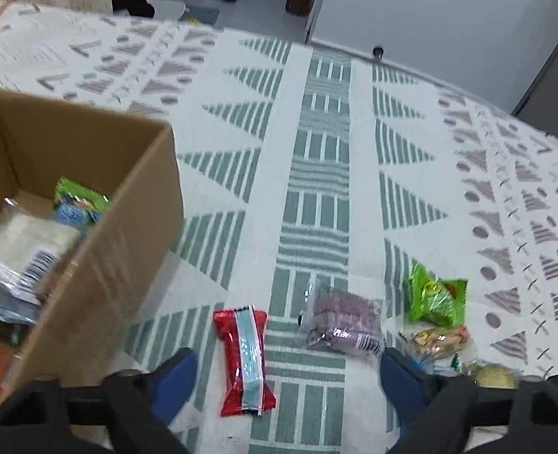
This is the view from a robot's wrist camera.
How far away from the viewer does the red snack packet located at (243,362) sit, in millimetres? The red snack packet located at (243,362) sits about 206 mm away.
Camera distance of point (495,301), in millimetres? It's about 290 mm away.
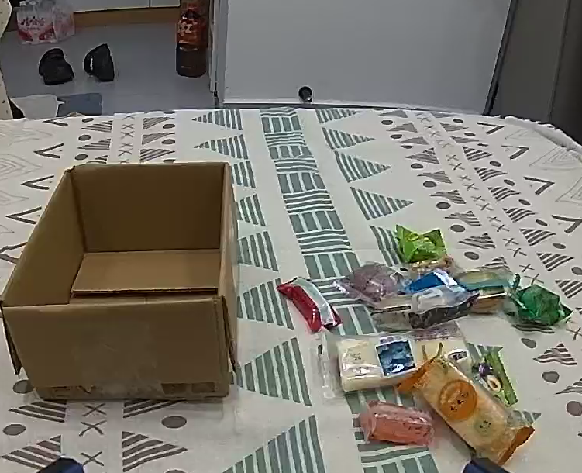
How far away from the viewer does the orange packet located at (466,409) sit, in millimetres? The orange packet located at (466,409) sits about 395 mm away.
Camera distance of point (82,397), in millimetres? It's about 399 mm away.
